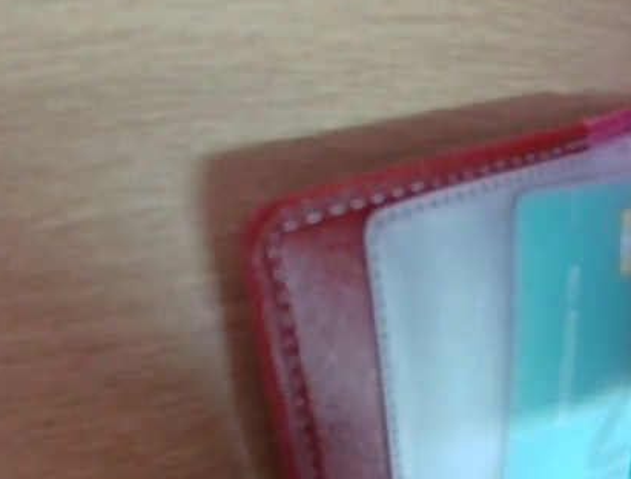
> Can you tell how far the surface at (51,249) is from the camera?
Close to 7cm.
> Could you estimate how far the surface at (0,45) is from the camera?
6cm or so.
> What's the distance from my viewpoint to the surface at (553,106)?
It's roughly 10cm from the lens.
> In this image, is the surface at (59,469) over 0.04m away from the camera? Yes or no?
Yes.
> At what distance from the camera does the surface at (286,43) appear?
It's roughly 8cm from the lens.
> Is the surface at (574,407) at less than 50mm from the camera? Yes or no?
No.
